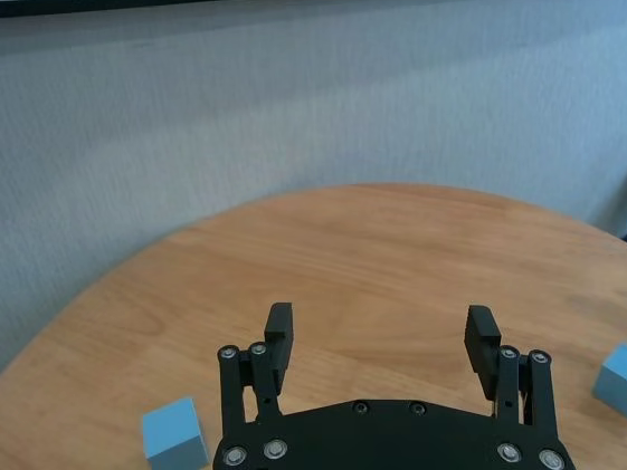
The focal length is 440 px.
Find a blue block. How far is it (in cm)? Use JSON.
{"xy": [174, 432], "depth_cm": 25.5}
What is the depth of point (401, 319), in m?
0.373
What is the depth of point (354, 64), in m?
0.584
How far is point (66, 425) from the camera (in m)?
0.295
